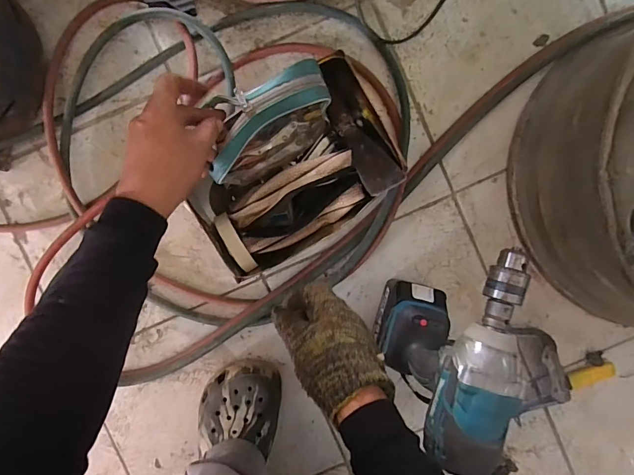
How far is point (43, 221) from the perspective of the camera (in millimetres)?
536

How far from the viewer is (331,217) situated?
0.517m

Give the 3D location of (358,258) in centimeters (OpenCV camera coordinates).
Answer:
(5.5, 2.9, 54.9)

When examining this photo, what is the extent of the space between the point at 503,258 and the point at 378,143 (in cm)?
21.0

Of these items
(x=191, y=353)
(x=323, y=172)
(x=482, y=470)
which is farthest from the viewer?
(x=191, y=353)

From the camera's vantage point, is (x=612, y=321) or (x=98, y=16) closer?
(x=98, y=16)

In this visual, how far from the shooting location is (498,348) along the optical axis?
354mm

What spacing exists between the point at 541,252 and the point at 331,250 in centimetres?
29.8

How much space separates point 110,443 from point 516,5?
873 millimetres

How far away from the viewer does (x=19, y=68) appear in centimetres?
47.4

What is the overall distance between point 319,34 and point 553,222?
414mm

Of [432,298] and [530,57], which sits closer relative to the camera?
[432,298]

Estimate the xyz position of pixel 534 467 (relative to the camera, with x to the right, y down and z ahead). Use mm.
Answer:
(321, 343, 623)

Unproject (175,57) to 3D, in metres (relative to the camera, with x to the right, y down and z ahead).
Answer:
(-0.203, -0.257, 0.546)

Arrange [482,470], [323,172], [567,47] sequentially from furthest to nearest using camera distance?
[567,47]
[323,172]
[482,470]

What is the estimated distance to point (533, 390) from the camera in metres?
0.621

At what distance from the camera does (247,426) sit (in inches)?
20.57

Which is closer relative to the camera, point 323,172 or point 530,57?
point 323,172

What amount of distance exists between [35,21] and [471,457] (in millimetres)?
742

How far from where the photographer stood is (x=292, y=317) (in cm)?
39.8

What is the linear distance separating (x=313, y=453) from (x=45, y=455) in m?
0.403

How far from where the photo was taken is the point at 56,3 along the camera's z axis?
0.535 m

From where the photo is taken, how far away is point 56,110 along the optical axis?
1.717 feet
